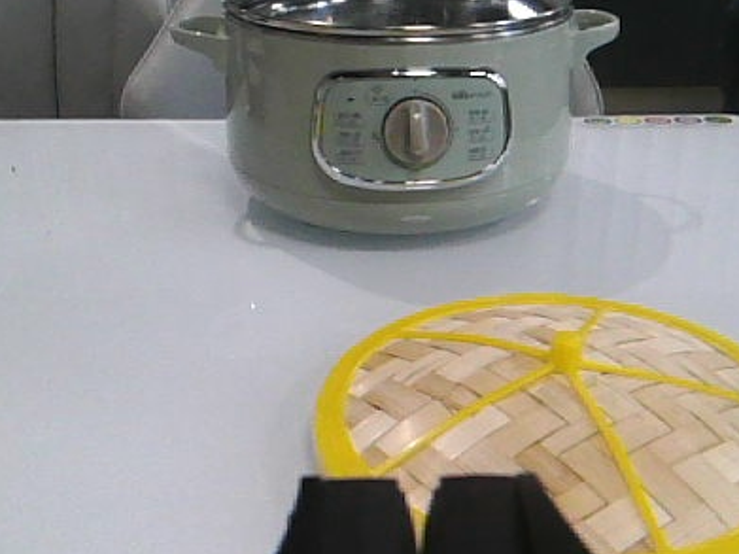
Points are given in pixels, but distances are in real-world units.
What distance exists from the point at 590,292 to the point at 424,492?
0.243m

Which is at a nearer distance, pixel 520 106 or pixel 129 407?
pixel 129 407

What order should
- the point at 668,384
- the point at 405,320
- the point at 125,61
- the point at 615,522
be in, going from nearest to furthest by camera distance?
the point at 615,522
the point at 668,384
the point at 405,320
the point at 125,61

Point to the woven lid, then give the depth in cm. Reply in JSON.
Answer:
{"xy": [571, 432], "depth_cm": 37.0}

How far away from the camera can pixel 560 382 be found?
395mm

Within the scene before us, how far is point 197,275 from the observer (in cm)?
58.5

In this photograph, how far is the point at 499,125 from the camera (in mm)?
572

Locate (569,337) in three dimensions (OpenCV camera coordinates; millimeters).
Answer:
(91, 28, 420)

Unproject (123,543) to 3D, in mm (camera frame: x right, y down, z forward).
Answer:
(-96, 105, 370)

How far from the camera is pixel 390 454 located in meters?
0.377

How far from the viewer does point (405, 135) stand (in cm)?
55.7

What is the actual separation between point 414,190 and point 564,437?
0.792 feet

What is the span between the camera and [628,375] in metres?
0.402

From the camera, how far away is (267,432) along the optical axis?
0.435 metres

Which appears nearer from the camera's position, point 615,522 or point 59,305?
point 615,522

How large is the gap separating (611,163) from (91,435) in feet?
1.629

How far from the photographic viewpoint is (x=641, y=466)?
1.169 feet

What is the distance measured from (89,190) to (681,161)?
1.554 ft
